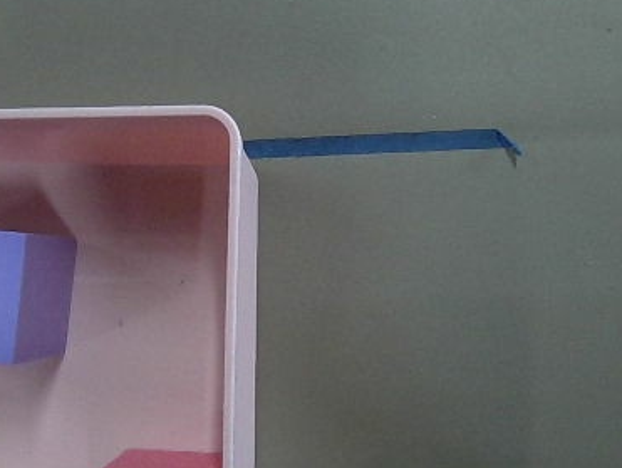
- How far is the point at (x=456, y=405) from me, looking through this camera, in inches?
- 15.6 in
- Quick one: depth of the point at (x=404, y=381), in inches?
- 15.7 in
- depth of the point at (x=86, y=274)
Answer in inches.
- 16.3 in
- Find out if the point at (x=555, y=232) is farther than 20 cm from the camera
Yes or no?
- yes
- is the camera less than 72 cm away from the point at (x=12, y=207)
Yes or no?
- yes
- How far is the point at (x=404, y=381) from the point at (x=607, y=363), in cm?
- 10.2 cm
